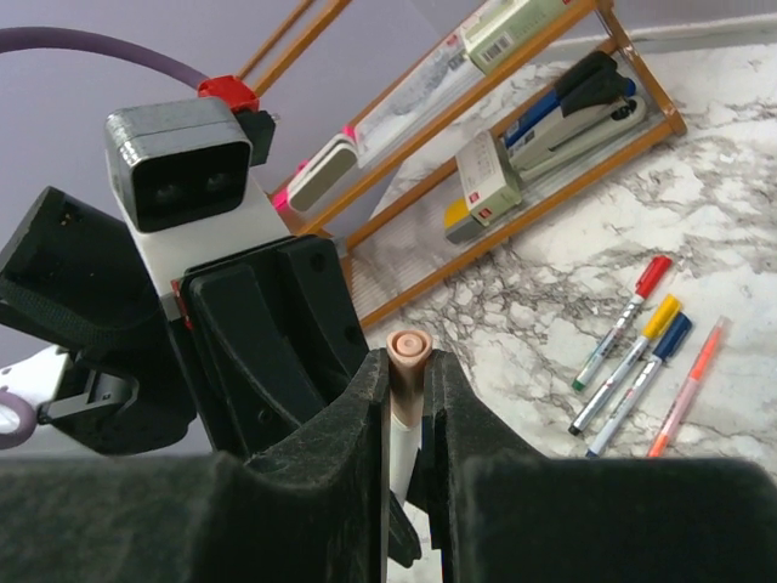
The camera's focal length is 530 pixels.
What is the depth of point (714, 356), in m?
0.406
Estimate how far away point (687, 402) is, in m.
0.402
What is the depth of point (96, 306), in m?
0.240
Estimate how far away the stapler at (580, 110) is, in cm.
53.7
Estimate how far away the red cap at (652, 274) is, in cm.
47.4
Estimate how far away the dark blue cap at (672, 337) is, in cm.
42.2
